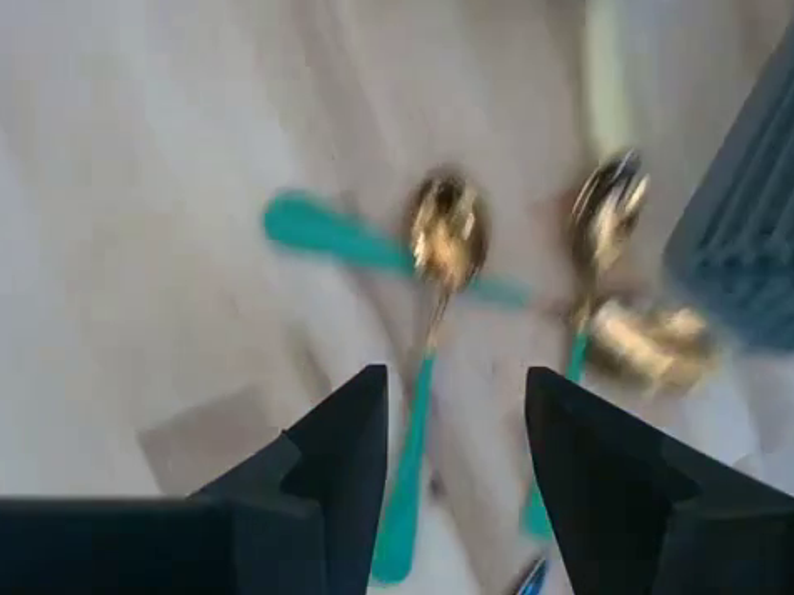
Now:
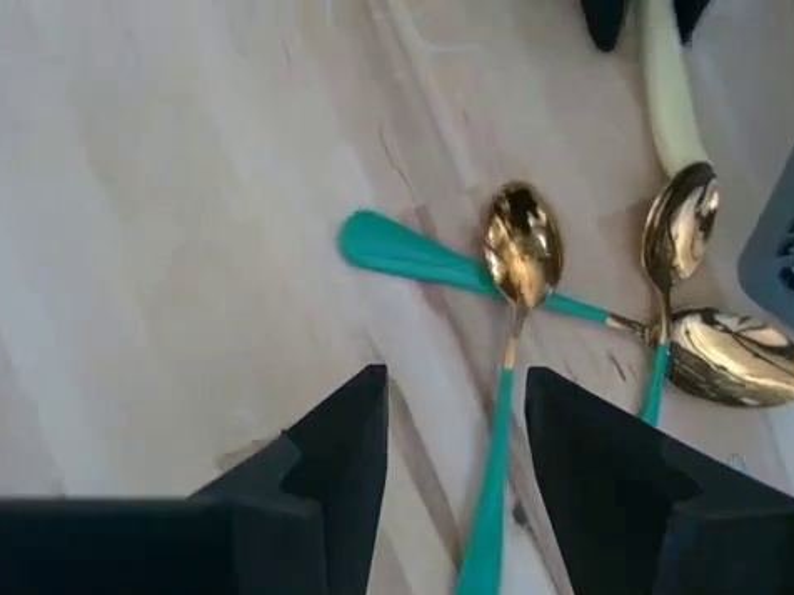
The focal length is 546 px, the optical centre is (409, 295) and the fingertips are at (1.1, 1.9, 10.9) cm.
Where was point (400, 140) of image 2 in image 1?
[331, 122]
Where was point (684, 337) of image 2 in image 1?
[605, 320]
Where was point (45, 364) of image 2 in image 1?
out of view
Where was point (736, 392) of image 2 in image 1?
[650, 370]
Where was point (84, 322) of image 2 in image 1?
out of view
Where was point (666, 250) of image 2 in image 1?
[592, 239]
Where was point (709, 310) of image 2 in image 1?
[631, 293]
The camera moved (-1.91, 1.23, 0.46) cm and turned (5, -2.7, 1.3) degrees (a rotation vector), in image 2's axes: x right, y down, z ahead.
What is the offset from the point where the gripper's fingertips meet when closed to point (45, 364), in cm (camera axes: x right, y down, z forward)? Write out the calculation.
Match in image 1: out of view, so can't triangulate
Estimated depth ≈ 17.5 cm
Right of the camera = (x − centre x) × depth / focal length = (45 − 409) × 17.5 / 546 = -11.7 cm
Down from the camera = (y − centre y) × depth / focal length = (364 − 295) × 17.5 / 546 = 2.2 cm
From the fingertips = (right, down, depth) − fingertips = (-11.7, 2.2, 17.5) − (1.1, 1.9, 10.9) = (-12.8, 0.3, 6.6) cm
Would the fingertips close on that exact spot? no
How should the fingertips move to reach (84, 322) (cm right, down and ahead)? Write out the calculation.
Match in image 1: out of view, so can't triangulate
Estimated depth ≈ 17.9 cm
Right of the camera = (x − centre x) × depth / focal length = (84 − 409) × 17.9 / 546 = -10.7 cm
Down from the camera = (y − centre y) × depth / focal length = (322 − 295) × 17.9 / 546 = 0.9 cm
From the fingertips = (right, down, depth) − fingertips = (-10.7, 0.9, 17.9) − (1.1, 1.9, 10.9) = (-11.8, -1.0, 7.0) cm
Would the fingertips close on that exact spot? no
